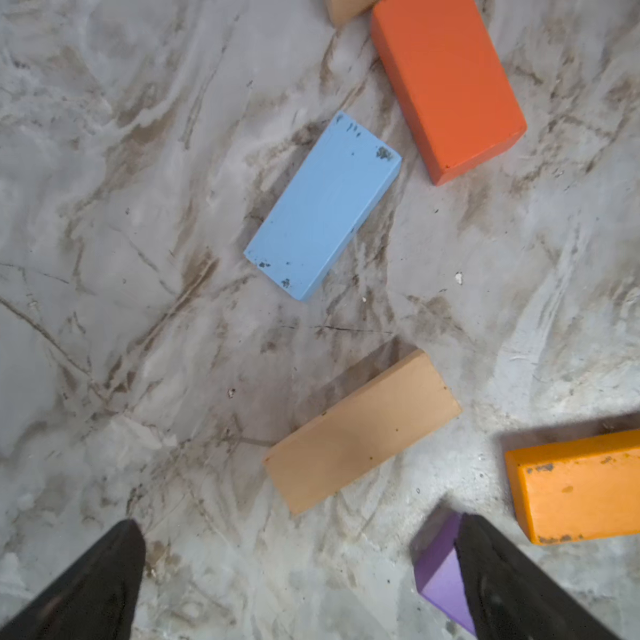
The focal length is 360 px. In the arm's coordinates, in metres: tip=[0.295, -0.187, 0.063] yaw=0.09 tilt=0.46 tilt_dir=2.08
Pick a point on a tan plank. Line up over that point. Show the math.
Tan plank: pixel (361, 432)
Spot straight below the gripper: (323, 470)
Gap right in the image ~ 0.014 m
Gap up in the image ~ 0.015 m
Image right, in the arm's axes = (cos(yaw), sin(yaw)) = (cos(0.09), sin(0.09)) = (0.996, 0.090)
Image up, in the arm's axes = (-sin(yaw), cos(yaw)) = (-0.090, 0.996)
Move = gap right * image right + gap up * image up = 0.014 * (0.996, 0.090) + 0.015 * (-0.090, 0.996) = (0.013, 0.016) m
Goal = tip + move = (0.295, -0.187) + (0.013, 0.016) = (0.308, -0.171) m
Distance to move = sqrt(0.013**2 + 0.016**2) = 0.021 m
Lined up before the move (within 0.02 m)? 0.021 >= 0.02, so no
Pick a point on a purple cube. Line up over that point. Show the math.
Purple cube: pixel (438, 572)
Spot straight below the gripper: (323, 470)
Gap right in the image ~ 0.043 m
Gap up in the image ~ -0.033 m
Image right, in the arm's axes = (cos(yaw), sin(yaw)) = (cos(0.09), sin(0.09)) = (0.996, 0.090)
Image up, in the arm's axes = (-sin(yaw), cos(yaw)) = (-0.090, 0.996)
Move = gap right * image right + gap up * image up = 0.043 * (0.996, 0.090) + (-0.033) * (-0.090, 0.996) = (0.046, -0.029) m
Goal = tip + move = (0.295, -0.187) + (0.046, -0.029) = (0.341, -0.216) m
Distance to move = sqrt(0.046**2 + (-0.029)**2) = 0.054 m
Lined up before the move (within 0.02 m)? 0.054 >= 0.02, so no
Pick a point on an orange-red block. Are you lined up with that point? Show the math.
Orange-red block: pixel (447, 88)
Spot straight below the gripper: (323, 470)
Gap right in the image ~ 0.043 m
Gap up in the image ~ 0.128 m
Image right, in the arm's axes = (cos(yaw), sin(yaw)) = (cos(0.09), sin(0.09)) = (0.996, 0.090)
Image up, in the arm's axes = (-sin(yaw), cos(yaw)) = (-0.090, 0.996)
Move = gap right * image right + gap up * image up = 0.043 * (0.996, 0.090) + 0.128 * (-0.090, 0.996) = (0.031, 0.131) m
Goal = tip + move = (0.295, -0.187) + (0.031, 0.131) = (0.326, -0.056) m
Distance to move = sqrt(0.031**2 + 0.131**2) = 0.135 m
Lined up (within 0.02 m)? 0.135 >= 0.02, so no
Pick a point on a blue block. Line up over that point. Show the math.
Blue block: pixel (322, 207)
Spot straight below the gripper: (323, 470)
Gap right in the image ~ 0.000 m
Gap up in the image ~ 0.092 m
Image right, in the arm's axes = (cos(yaw), sin(yaw)) = (cos(0.09), sin(0.09)) = (0.996, 0.090)
Image up, in the arm's axes = (-sin(yaw), cos(yaw)) = (-0.090, 0.996)
Move = gap right * image right + gap up * image up = 0.000 * (0.996, 0.090) + 0.092 * (-0.090, 0.996) = (-0.008, 0.092) m
Goal = tip + move = (0.295, -0.187) + (-0.008, 0.092) = (0.287, -0.095) m
Distance to move = sqrt((-0.008)**2 + 0.092**2) = 0.092 m
Lined up before the move (within 0.02 m)? 0.092 >= 0.02, so no
